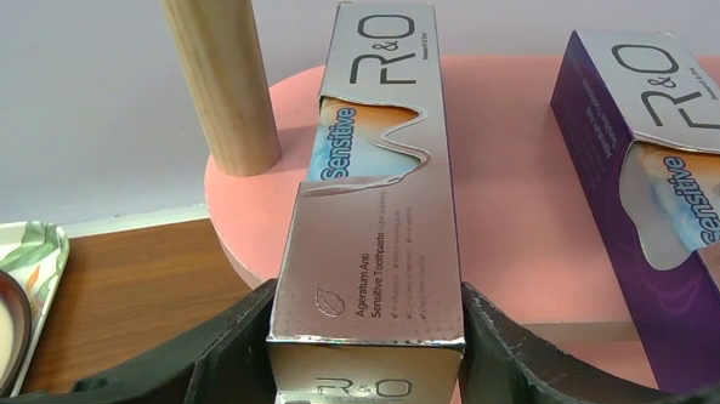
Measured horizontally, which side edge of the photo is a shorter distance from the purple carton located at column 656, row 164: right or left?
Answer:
Right.
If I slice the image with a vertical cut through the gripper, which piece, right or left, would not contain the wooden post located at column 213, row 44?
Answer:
Right.
